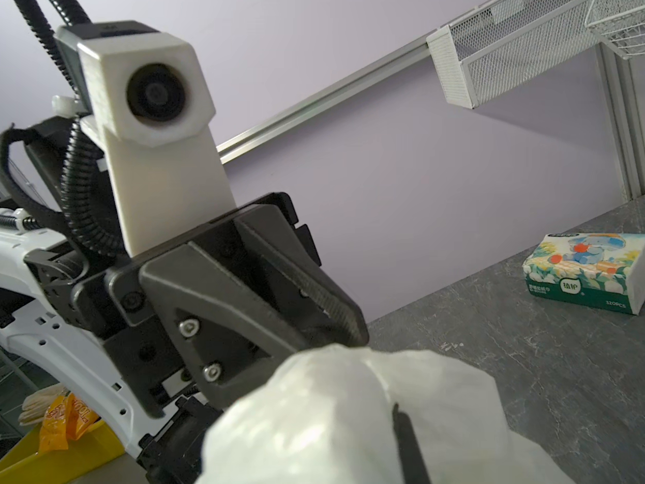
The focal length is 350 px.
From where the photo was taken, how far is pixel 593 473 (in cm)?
27.5

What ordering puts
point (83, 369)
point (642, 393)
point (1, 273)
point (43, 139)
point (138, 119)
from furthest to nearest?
point (83, 369) > point (1, 273) > point (642, 393) > point (43, 139) > point (138, 119)

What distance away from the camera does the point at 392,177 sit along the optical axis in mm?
620

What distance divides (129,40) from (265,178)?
525mm

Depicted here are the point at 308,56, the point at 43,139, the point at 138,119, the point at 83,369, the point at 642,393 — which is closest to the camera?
the point at 138,119

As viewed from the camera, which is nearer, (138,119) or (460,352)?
(138,119)

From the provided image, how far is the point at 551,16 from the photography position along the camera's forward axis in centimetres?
38.2

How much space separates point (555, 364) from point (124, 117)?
460mm

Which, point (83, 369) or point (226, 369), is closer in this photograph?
point (226, 369)

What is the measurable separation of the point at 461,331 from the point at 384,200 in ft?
0.837

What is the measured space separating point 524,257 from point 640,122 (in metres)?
0.295

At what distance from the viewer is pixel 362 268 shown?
677mm

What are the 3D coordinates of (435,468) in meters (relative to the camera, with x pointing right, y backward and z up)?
(0.026, -0.076, -0.048)

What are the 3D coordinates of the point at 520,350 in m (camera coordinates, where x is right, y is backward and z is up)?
(0.262, -0.424, -0.134)

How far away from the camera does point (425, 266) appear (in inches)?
25.85

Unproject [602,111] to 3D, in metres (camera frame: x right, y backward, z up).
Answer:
(0.495, -0.536, 0.218)

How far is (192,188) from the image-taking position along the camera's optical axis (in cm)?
16.3

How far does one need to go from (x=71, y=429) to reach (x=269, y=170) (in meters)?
0.564

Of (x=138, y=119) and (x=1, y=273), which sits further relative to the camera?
(x=1, y=273)

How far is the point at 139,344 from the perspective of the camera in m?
0.165

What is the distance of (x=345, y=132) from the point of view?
61.1cm

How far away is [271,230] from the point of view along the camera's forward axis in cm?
16.2

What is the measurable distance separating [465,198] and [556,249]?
19.6cm
